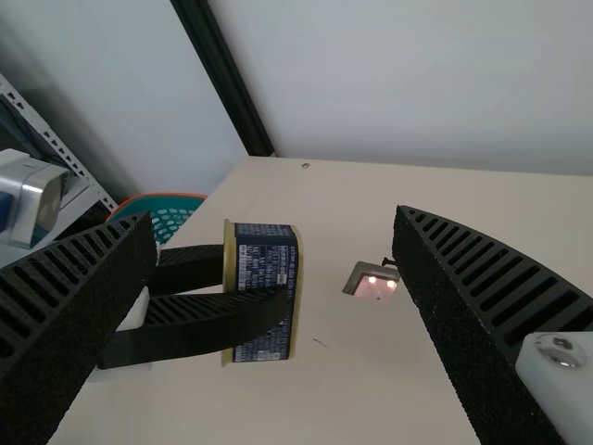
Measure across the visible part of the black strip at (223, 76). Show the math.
Physical size: about 5.6 cm
Endpoints: (212, 82), (238, 69)
Apparent size = sqrt((238 - 212)^2 + (82 - 69)^2) = 29 px
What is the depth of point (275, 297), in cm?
22.1
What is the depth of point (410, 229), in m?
0.109
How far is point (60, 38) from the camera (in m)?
0.916
